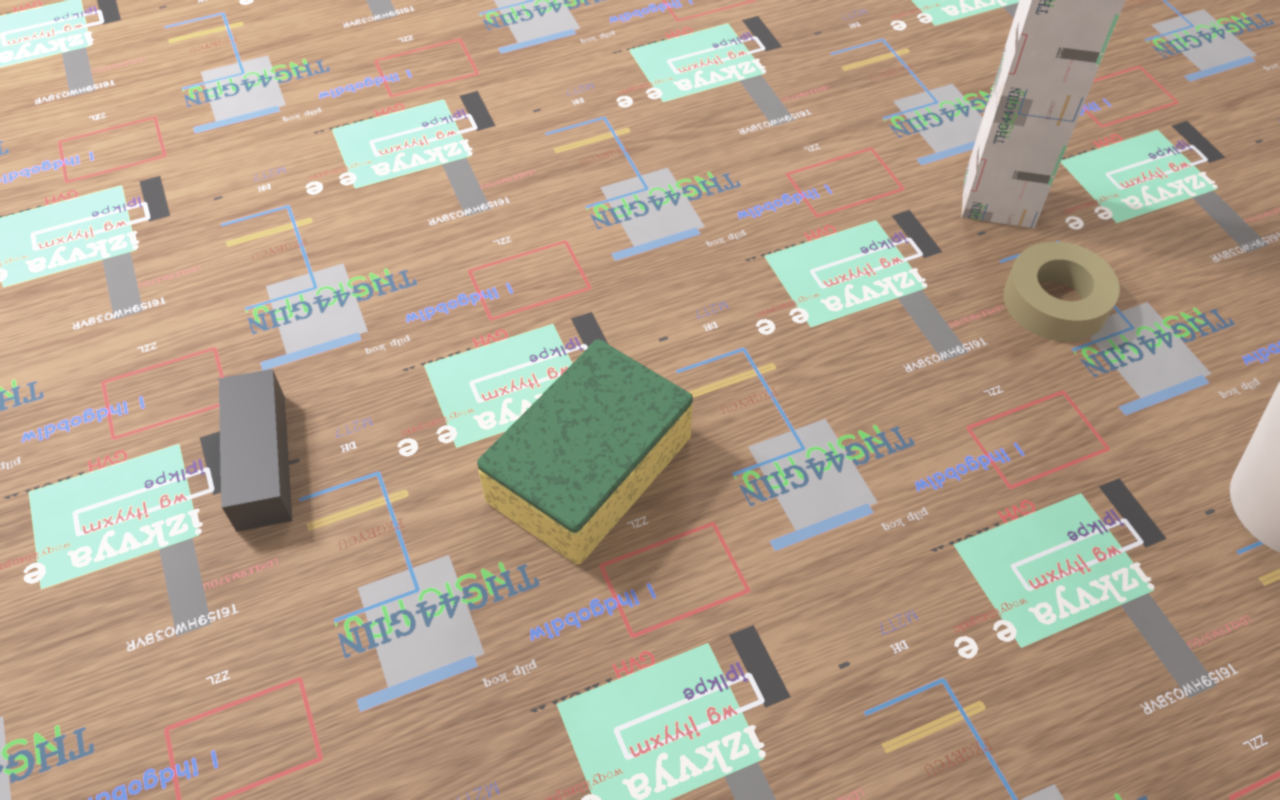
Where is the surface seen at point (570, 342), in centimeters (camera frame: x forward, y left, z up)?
(64.7, 4.0, 3.3)

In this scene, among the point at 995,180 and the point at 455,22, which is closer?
the point at 995,180

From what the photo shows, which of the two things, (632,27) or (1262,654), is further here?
(632,27)

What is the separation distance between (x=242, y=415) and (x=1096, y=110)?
22.75 inches

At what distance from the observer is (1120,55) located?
2.611 ft

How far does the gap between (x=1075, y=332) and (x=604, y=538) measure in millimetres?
293

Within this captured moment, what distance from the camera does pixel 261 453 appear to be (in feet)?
1.88

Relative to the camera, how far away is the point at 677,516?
1.906 ft

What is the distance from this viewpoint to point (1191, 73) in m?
0.78

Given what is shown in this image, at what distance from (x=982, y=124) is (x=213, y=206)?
0.47 m

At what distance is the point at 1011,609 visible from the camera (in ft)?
1.81

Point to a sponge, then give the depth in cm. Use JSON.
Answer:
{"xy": [586, 450], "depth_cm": 55.8}

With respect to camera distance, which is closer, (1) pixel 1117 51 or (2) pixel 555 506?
(2) pixel 555 506

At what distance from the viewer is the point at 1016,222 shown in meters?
0.70

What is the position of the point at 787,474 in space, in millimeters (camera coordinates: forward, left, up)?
(596, -77, -39)

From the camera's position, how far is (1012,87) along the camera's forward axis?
0.62m

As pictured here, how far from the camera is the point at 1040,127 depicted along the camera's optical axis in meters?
0.64

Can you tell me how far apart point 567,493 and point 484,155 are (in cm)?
28.8
